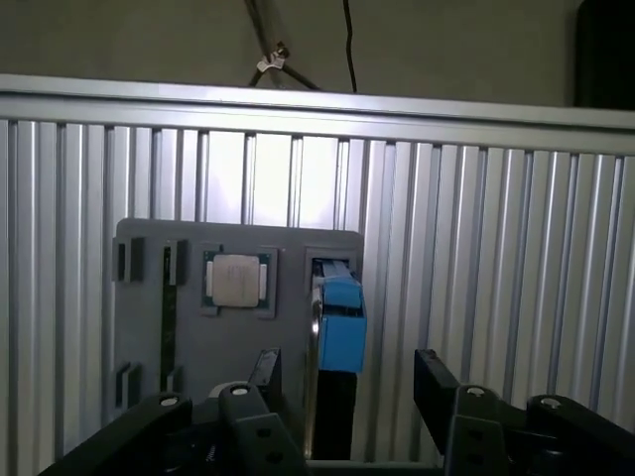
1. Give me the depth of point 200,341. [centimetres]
32.9 centimetres
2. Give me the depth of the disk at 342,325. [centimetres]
17.9 centimetres
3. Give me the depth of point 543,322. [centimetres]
34.1 centimetres
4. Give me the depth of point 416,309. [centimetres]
33.8 centimetres
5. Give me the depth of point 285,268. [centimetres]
32.4 centimetres
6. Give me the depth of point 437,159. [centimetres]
33.4 centimetres
